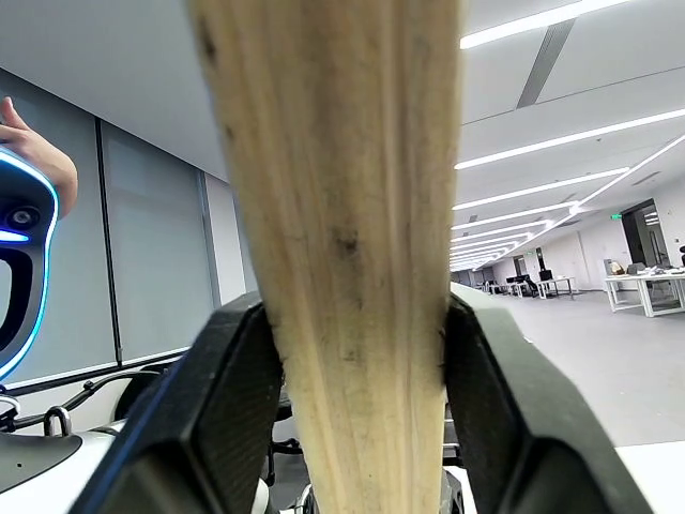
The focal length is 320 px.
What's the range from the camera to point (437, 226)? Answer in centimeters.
6.4 cm from the camera.
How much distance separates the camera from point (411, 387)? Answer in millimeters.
81 mm.
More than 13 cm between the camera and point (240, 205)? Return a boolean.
False
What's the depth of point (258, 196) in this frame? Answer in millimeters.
Approximately 62 mm.
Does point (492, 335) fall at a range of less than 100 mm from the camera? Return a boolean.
True
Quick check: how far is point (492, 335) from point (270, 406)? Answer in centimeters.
Approximately 5.4 cm.
